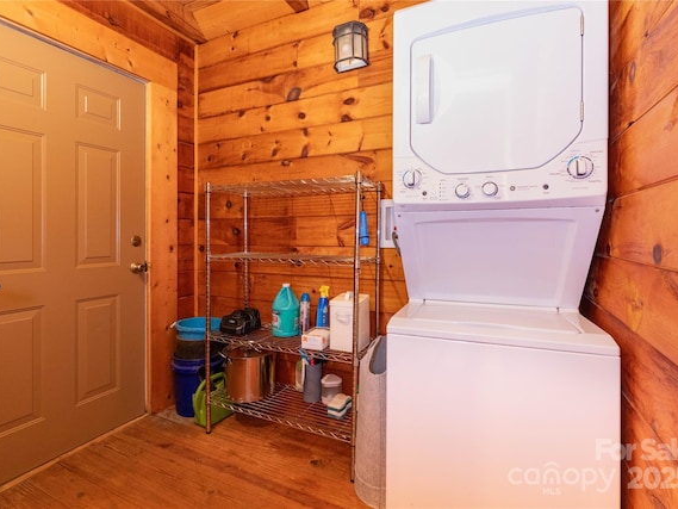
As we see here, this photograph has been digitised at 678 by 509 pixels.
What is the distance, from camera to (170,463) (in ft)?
5.25

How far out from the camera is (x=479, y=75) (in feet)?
3.53

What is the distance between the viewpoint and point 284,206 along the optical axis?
6.65ft

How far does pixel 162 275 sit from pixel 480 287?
1713 mm

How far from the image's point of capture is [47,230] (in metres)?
1.56

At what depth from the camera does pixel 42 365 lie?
157 cm

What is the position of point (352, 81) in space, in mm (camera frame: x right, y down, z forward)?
(66, -880, 1821)

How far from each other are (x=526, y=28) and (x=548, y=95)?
0.69 ft

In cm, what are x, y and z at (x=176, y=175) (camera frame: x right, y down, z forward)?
(-97, -47, 214)

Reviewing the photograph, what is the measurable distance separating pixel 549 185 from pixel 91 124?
1.96 metres

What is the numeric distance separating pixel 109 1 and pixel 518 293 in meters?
2.30

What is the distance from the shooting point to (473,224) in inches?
45.8

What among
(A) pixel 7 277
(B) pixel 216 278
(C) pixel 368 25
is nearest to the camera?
(A) pixel 7 277

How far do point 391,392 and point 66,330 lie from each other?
154 cm

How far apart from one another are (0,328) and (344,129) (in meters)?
1.74

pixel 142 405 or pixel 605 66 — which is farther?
pixel 142 405

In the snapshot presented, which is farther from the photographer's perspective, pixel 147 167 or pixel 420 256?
pixel 147 167

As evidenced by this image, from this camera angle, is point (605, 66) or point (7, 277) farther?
point (7, 277)

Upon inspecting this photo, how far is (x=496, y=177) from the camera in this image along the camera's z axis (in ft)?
3.48

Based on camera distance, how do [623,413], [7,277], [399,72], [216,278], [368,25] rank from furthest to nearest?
[216,278] > [368,25] > [7,277] > [399,72] > [623,413]

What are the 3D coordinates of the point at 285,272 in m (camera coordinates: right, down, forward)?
(-0.30, 0.10, 2.03)

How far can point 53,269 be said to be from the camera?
1.59 metres

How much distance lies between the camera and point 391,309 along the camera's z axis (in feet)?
5.84
